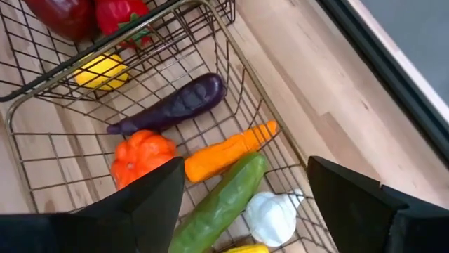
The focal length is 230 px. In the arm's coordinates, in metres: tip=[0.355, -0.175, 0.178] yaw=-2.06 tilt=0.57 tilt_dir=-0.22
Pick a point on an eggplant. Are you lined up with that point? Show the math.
Eggplant: pixel (172, 104)
Going straight down, the gripper lands at: (260, 168)
Error right in the image ≈ -0.106 m
Error up in the image ≈ 0.078 m
Image right, in the arm's axes = (cos(yaw), sin(yaw)) = (cos(-2.06), sin(-2.06)) = (-0.470, -0.883)
Image up, in the arm's axes = (-sin(yaw), cos(yaw)) = (0.883, -0.470)
Move = error right * image right + error up * image up = -0.106 * (-0.470, -0.883) + 0.078 * (0.883, -0.470) = (0.119, 0.057) m
Goal = tip + move = (0.355, -0.175) + (0.119, 0.057) = (0.474, -0.118) m
Distance to move = sqrt(0.119^2 + 0.057^2) = 0.132 m
Lined up (within 0.02 m)? 0.132 >= 0.02, so no
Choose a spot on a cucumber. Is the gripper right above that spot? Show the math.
Cucumber: pixel (221, 200)
Going straight down, the gripper lands at: (260, 168)
Error right in the image ≈ -0.044 m
Error up in the image ≈ -0.035 m
Image right, in the arm's axes = (cos(yaw), sin(yaw)) = (cos(-2.06), sin(-2.06)) = (-0.470, -0.883)
Image up, in the arm's axes = (-sin(yaw), cos(yaw)) = (0.883, -0.470)
Move = error right * image right + error up * image up = -0.044 * (-0.470, -0.883) + (-0.035) * (0.883, -0.470) = (-0.010, 0.055) m
Goal = tip + move = (0.355, -0.175) + (-0.010, 0.055) = (0.345, -0.120) m
Distance to move = sqrt((-0.010)^2 + 0.055^2) = 0.056 m
Lined up (within 0.02 m)? 0.056 >= 0.02, so no
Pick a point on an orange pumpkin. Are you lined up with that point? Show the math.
Orange pumpkin: pixel (140, 156)
Going straight down, the gripper lands at: (260, 168)
Error right in the image ≈ -0.129 m
Error up in the image ≈ 0.013 m
Image right, in the arm's axes = (cos(yaw), sin(yaw)) = (cos(-2.06), sin(-2.06)) = (-0.470, -0.883)
Image up, in the arm's axes = (-sin(yaw), cos(yaw)) = (0.883, -0.470)
Move = error right * image right + error up * image up = -0.129 * (-0.470, -0.883) + 0.013 * (0.883, -0.470) = (0.072, 0.108) m
Goal = tip + move = (0.355, -0.175) + (0.072, 0.108) = (0.427, -0.067) m
Distance to move = sqrt(0.072^2 + 0.108^2) = 0.130 m
Lined up (within 0.02 m)? 0.130 >= 0.02, so no
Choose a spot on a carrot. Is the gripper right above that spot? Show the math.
Carrot: pixel (228, 152)
Going straight down, the gripper lands at: (260, 168)
Error right in the image ≈ -0.036 m
Error up in the image ≈ 0.019 m
Image right, in the arm's axes = (cos(yaw), sin(yaw)) = (cos(-2.06), sin(-2.06)) = (-0.470, -0.883)
Image up, in the arm's axes = (-sin(yaw), cos(yaw)) = (0.883, -0.470)
Move = error right * image right + error up * image up = -0.036 * (-0.470, -0.883) + 0.019 * (0.883, -0.470) = (0.034, 0.023) m
Goal = tip + move = (0.355, -0.175) + (0.034, 0.023) = (0.389, -0.152) m
Distance to move = sqrt(0.034^2 + 0.023^2) = 0.041 m
Lined up (within 0.02 m)? 0.041 >= 0.02, so no
